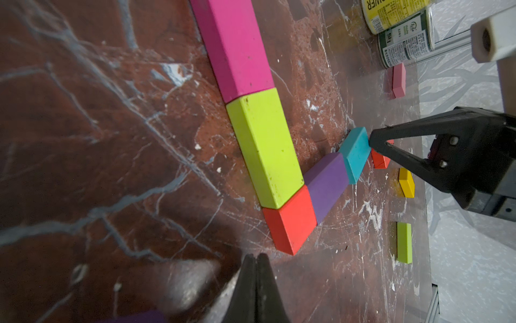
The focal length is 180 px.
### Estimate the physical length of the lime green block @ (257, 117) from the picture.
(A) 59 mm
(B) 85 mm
A

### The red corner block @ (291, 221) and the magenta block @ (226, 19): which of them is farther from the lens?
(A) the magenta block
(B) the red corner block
B

